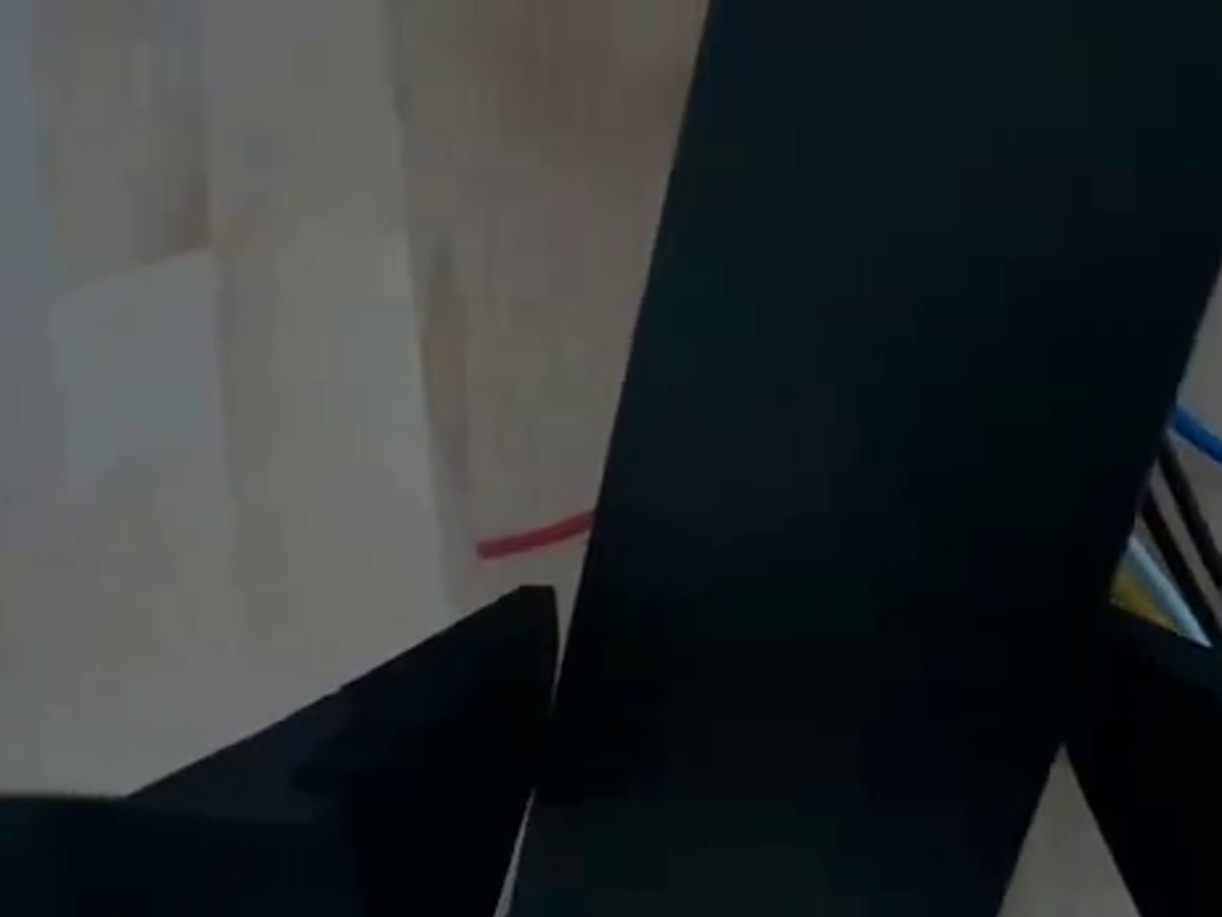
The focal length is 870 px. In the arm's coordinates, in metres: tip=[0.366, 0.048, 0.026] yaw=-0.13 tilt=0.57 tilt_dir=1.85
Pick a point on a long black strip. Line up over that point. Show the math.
Long black strip: at (966, 162)
Where the gripper would land: (801, 627)
Gap right in the picture ≈ 0.022 m
Gap up in the picture ≈ 0.041 m
Picture right, in the arm's axes = (cos(yaw), sin(yaw)) = (cos(-0.13), sin(-0.13)) = (0.992, -0.130)
Picture up, in the arm's axes = (-sin(yaw), cos(yaw)) = (0.130, 0.992)
Move = gap right × picture right + gap up × picture up = 0.022 × (0.992, -0.130) + 0.041 × (0.130, 0.992) = (0.027, 0.038) m
New position = tip + move = (0.366, 0.048) + (0.027, 0.038) = (0.393, 0.086) m
Distance to move = √(0.027² + 0.038²) = 0.047 m
Already lined up (within 0.02 m)? 0.047 ≥ 0.02, so no
